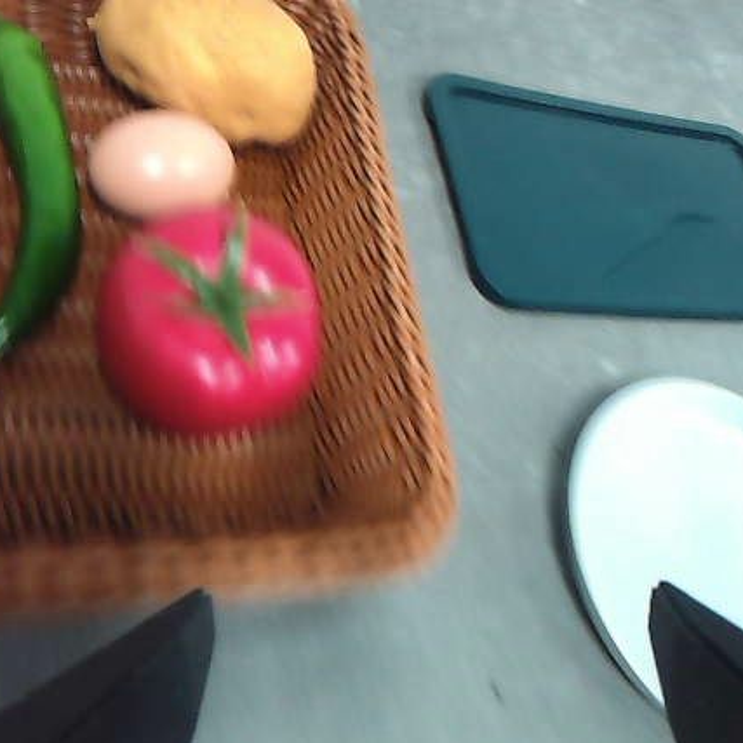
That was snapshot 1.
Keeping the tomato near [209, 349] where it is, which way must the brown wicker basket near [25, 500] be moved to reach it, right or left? Right.
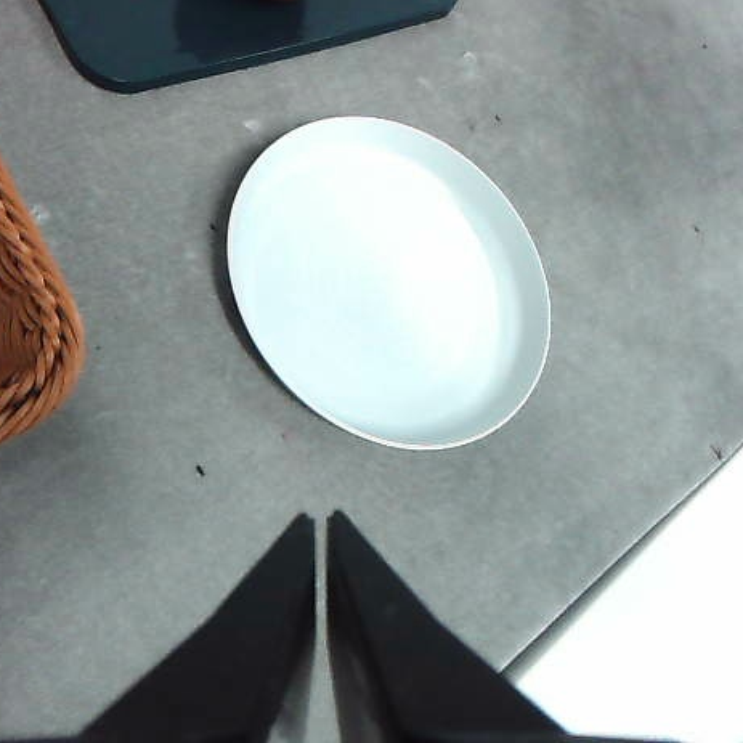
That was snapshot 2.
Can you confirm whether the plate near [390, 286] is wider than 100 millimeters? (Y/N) Y.
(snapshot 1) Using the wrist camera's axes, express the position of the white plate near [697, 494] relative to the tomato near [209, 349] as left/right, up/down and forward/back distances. Right: 214 millimeters, down: 64 millimeters, forward: 149 millimeters.
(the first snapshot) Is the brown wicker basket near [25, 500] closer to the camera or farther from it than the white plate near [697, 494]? Closer.
